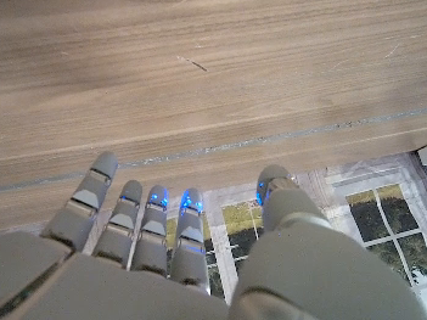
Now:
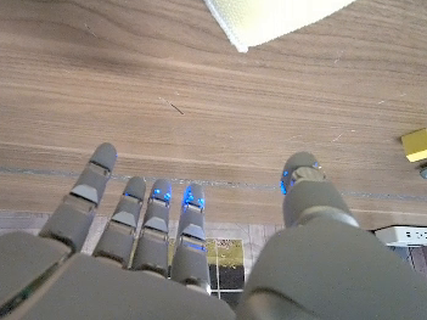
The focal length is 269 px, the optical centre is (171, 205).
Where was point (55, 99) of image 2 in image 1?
[57, 92]
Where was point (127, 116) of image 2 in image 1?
[141, 91]
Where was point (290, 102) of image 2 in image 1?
[338, 19]
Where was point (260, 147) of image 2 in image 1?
[298, 88]
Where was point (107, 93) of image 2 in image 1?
[115, 68]
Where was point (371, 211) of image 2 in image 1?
[419, 129]
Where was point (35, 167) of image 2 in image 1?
[51, 174]
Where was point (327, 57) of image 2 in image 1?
out of view
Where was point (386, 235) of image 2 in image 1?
out of view
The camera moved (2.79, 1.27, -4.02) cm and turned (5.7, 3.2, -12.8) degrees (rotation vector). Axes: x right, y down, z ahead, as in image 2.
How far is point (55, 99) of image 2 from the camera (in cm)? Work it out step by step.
In image 1: (57, 92)
Lens distortion: small, but non-square pixels can throw off triangulation
Depth ≈ 28.5 cm
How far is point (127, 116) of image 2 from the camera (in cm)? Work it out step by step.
In image 1: (141, 91)
Lens distortion: small, but non-square pixels can throw off triangulation
Depth ≈ 31.2 cm
